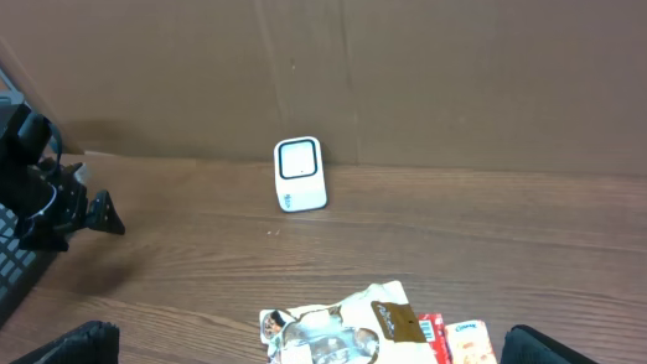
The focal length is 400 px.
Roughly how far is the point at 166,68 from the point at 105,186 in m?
0.332

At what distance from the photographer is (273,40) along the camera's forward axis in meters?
0.699

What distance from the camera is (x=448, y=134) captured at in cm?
74.4

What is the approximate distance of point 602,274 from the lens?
58.9 cm

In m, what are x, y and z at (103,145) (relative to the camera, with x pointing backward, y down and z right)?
(-1.033, -0.095, -0.576)

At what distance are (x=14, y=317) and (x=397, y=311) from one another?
66.2 cm

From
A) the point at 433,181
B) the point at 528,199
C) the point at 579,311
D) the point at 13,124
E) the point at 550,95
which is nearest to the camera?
the point at 13,124

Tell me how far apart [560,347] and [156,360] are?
2.066 feet

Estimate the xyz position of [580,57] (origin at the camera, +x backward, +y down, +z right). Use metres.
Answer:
(-0.599, -0.181, 0.374)

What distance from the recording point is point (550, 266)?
609 mm

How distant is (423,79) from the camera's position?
0.681 meters

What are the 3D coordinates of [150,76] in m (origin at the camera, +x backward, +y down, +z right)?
(-0.826, -0.219, -0.359)

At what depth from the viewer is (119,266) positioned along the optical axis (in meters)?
0.731

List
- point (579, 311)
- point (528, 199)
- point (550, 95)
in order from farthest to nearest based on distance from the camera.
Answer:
point (528, 199) → point (550, 95) → point (579, 311)

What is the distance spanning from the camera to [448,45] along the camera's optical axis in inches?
24.90

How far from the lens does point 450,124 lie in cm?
72.8

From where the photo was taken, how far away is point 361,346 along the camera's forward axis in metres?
0.527

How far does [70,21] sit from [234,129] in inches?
14.98

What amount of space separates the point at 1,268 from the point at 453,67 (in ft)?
2.692

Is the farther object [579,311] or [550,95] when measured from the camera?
[550,95]

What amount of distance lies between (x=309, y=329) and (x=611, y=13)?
59.3 cm

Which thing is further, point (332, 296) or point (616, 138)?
point (616, 138)

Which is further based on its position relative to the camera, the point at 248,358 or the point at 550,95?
the point at 550,95
